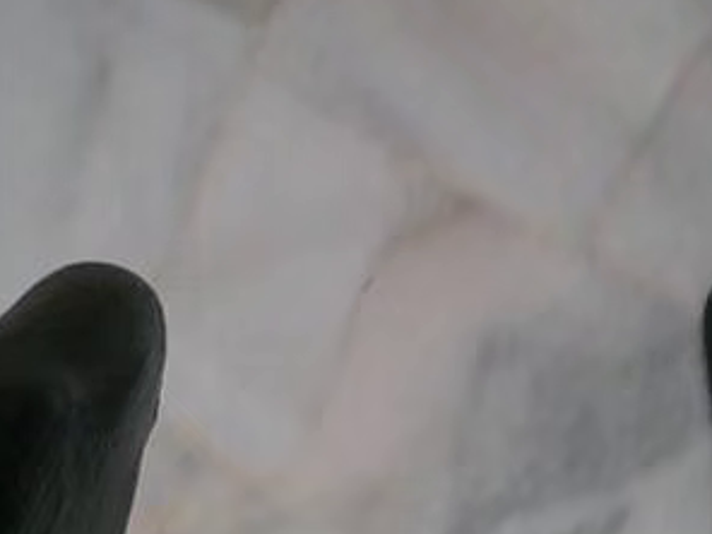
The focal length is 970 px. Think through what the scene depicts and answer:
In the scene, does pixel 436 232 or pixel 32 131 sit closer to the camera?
pixel 436 232

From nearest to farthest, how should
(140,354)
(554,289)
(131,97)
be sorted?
(140,354), (554,289), (131,97)

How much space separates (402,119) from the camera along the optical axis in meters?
0.644

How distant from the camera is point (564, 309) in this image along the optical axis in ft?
2.000

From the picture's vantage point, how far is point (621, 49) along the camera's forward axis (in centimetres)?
61.0

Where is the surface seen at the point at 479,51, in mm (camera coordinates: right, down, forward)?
(82, -141, 633)

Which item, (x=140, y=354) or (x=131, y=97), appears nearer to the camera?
(x=140, y=354)

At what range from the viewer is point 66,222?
70.9cm

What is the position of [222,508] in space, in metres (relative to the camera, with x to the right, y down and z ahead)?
(-0.091, 0.167, 0.664)

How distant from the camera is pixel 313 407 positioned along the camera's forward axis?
2.133ft

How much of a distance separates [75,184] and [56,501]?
2.191 feet

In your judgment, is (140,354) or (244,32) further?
(244,32)

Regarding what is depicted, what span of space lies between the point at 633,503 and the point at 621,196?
19.4 cm

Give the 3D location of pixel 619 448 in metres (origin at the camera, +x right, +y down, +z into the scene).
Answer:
(0.166, 0.115, 0.595)

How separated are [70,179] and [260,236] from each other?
0.154 meters

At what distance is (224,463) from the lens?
2.183 ft

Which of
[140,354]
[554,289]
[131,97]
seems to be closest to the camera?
[140,354]

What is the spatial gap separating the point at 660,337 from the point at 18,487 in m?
0.570

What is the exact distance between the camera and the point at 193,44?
685mm

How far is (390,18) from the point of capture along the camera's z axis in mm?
649

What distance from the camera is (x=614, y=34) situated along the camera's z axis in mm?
611

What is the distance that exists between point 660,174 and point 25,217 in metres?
0.452

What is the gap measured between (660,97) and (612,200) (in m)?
0.072
